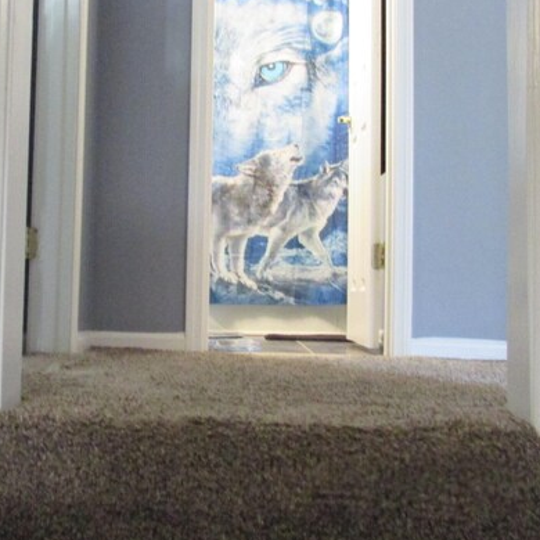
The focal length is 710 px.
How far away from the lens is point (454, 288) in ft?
7.61

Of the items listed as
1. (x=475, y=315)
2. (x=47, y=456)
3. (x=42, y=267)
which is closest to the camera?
(x=47, y=456)

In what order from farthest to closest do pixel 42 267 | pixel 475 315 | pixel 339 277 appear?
pixel 339 277 → pixel 475 315 → pixel 42 267

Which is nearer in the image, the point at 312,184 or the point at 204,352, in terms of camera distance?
the point at 204,352

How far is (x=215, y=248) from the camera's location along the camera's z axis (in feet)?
12.9

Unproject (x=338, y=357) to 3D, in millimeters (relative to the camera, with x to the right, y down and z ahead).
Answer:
(206, 264, 2162)

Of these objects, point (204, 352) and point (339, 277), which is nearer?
point (204, 352)

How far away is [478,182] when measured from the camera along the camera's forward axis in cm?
233

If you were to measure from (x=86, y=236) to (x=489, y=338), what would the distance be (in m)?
1.30

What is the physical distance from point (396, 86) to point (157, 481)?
1723mm

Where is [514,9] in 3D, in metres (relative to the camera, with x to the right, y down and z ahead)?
(0.40, -0.43, 1.18)

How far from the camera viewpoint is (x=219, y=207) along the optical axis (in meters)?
3.94

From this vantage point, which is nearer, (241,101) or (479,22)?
(479,22)

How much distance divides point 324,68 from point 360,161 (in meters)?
1.44

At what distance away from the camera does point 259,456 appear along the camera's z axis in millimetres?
1030

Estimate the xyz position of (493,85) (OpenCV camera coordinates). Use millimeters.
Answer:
(730, -605, 2337)

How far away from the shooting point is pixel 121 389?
4.31 feet

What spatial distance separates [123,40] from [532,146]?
1556 mm

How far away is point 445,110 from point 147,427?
5.55 ft

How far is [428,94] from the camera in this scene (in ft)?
7.72

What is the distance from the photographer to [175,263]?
88.2 inches

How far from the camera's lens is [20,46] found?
3.58 feet

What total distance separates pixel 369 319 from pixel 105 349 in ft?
3.31
